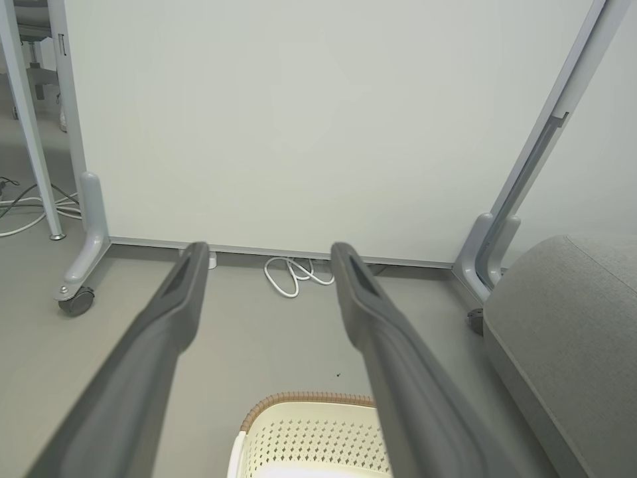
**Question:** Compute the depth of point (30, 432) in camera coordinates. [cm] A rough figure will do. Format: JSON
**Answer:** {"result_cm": 44}

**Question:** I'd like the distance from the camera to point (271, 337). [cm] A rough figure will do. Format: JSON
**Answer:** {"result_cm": 69}

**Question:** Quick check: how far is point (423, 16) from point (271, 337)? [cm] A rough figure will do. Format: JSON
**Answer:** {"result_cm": 68}

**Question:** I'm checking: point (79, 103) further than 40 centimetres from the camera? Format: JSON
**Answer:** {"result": true}

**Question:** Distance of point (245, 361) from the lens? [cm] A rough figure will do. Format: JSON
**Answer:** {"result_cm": 63}

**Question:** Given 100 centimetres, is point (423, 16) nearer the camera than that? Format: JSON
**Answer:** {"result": true}

